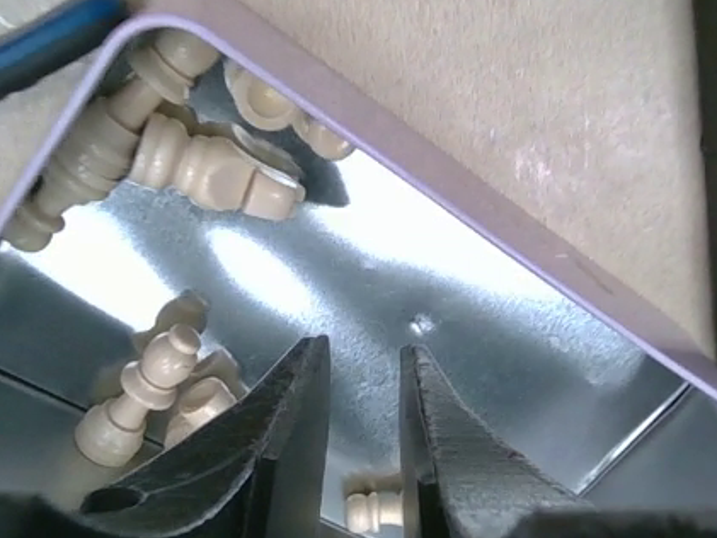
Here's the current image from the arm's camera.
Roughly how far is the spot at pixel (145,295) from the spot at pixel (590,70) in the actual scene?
Approx. 12.7cm.
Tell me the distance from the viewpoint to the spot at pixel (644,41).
Approx. 17.8cm.
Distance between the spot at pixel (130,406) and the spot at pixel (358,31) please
Approx. 11.0cm.
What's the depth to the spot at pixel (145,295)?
Approx. 19.3cm.
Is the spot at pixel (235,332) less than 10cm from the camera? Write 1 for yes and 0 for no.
0
